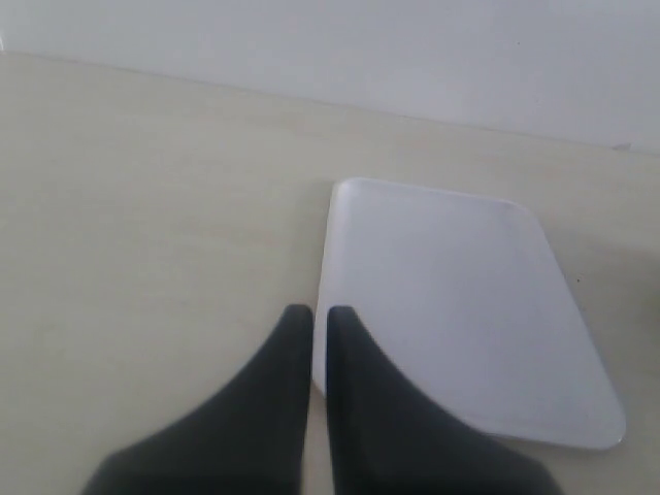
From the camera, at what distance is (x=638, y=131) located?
0.666 meters

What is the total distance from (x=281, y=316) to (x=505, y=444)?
0.538ft

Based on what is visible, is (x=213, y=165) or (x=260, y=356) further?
(x=213, y=165)

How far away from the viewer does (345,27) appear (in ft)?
2.051

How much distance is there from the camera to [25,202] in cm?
43.0

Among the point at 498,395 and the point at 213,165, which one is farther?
the point at 213,165

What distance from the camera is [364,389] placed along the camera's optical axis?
0.079m

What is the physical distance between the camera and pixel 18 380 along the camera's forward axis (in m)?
0.297

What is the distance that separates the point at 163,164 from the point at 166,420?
28.8cm

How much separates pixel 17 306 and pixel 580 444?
1.206ft

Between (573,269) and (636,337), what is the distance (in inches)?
3.09

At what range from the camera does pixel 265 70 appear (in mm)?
668

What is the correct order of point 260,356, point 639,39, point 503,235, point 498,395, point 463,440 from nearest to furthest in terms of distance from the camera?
point 463,440
point 260,356
point 498,395
point 503,235
point 639,39

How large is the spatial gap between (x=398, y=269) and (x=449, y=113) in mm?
332

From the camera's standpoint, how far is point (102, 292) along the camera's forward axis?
360 millimetres

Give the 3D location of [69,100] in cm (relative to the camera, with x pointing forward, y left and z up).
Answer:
(59.2, 29.8, 14.3)

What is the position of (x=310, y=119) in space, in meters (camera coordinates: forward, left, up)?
(0.642, 0.022, 0.134)

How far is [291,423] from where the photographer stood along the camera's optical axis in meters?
0.068

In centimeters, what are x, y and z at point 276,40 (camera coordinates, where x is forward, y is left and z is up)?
(64.4, 6.4, 23.2)

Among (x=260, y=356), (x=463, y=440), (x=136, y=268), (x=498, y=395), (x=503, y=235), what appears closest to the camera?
(x=463, y=440)

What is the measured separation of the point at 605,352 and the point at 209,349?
28.5 centimetres

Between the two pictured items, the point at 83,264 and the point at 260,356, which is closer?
the point at 260,356

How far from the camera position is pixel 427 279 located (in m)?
0.415
